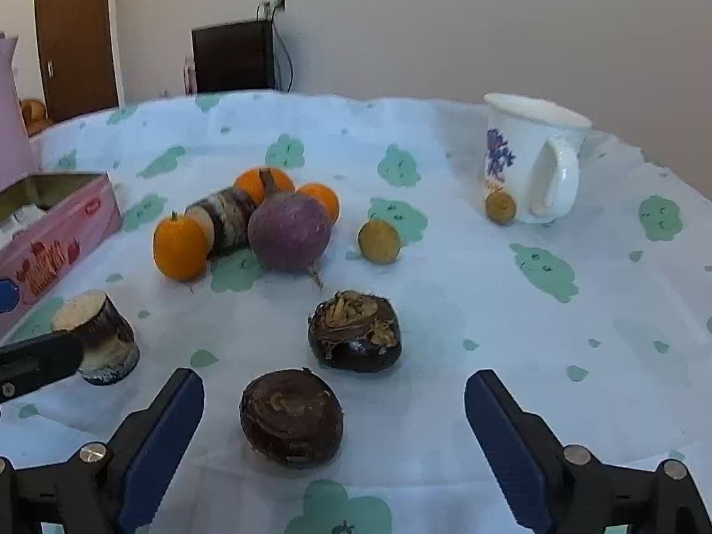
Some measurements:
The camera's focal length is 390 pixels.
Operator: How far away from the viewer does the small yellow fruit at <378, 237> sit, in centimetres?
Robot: roughly 24.3 cm
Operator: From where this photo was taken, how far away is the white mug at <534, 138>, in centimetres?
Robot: roughly 25.7 cm
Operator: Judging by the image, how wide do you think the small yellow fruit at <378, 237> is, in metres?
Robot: roughly 0.027 m
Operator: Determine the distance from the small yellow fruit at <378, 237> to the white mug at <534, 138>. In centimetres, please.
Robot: roughly 15.2 cm
